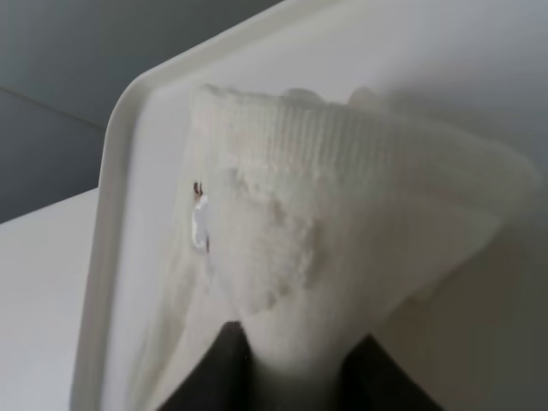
range to point (129, 173): 12 inches
point (94, 371) range from camera: 11 inches
point (13, 297) z distance from camera: 15 inches
range to point (136, 244): 11 inches
sensor-to-point (134, 171) distance: 12 inches
point (94, 371) distance from point (457, 39): 9 inches
closer one (point (146, 276), point (457, 39)): point (457, 39)
